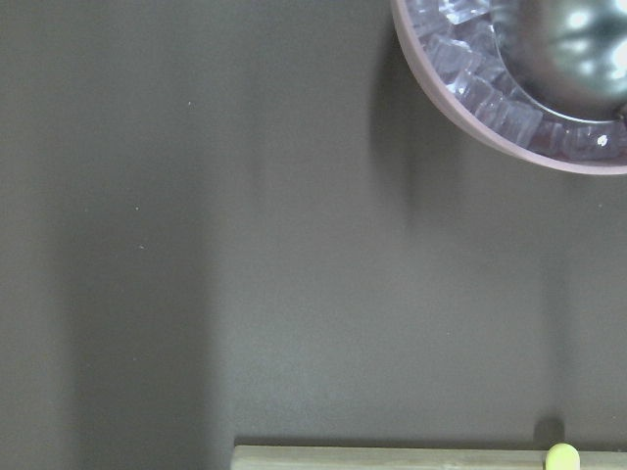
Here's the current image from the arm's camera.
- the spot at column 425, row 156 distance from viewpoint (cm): 28.9
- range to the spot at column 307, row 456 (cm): 29.4
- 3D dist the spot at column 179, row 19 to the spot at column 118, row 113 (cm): 6.9
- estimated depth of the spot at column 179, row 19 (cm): 27.8
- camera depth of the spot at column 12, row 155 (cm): 28.1
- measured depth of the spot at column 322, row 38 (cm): 28.1
